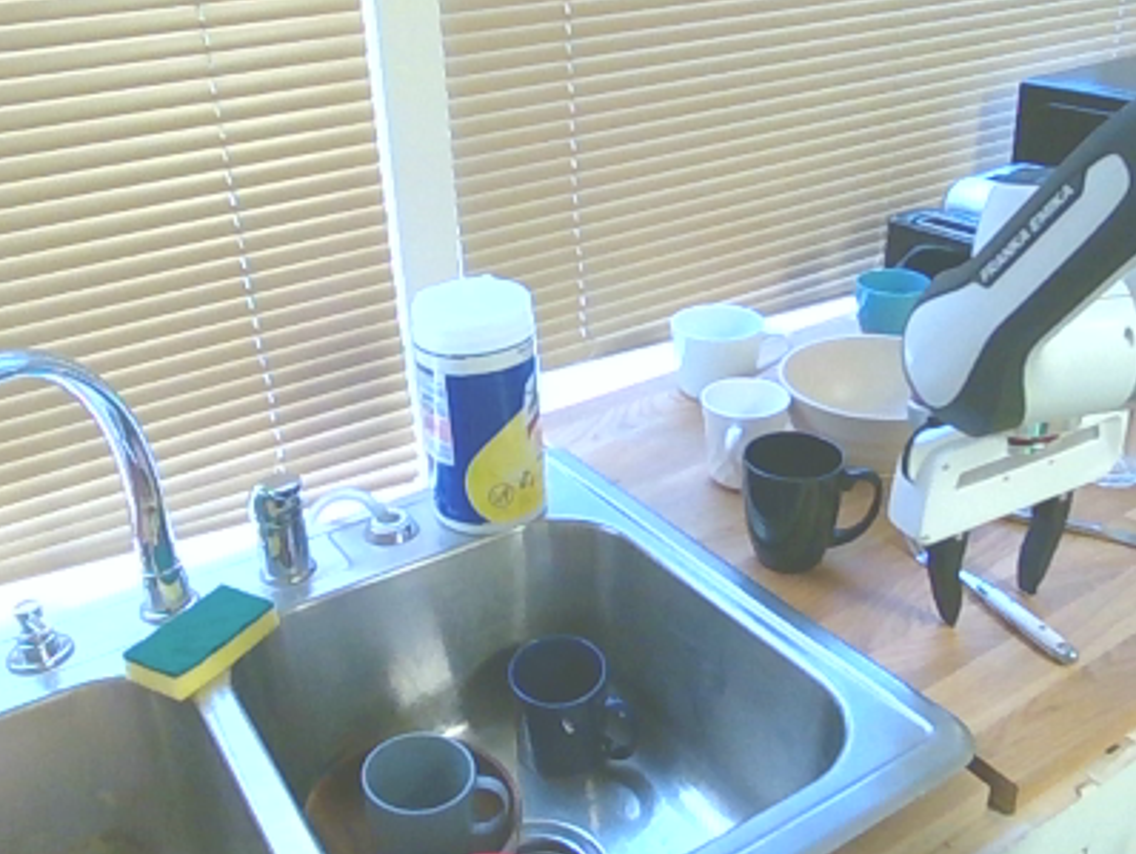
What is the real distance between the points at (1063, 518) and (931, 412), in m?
0.27
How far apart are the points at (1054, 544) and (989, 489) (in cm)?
11.7
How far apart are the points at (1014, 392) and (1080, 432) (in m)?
0.24
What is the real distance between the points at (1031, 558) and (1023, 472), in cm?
11.2
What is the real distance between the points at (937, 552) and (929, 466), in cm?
9.8
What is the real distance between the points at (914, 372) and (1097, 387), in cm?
9.9
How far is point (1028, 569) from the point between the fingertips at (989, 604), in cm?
4.3
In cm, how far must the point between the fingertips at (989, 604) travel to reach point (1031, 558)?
4.9
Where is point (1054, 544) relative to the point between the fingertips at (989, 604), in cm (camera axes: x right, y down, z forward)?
4.6, -4.9, -1.2
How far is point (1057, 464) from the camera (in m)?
0.82
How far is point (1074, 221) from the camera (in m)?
0.55
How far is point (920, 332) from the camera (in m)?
0.66
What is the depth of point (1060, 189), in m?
0.55
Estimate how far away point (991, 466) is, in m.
0.79
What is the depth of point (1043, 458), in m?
0.81
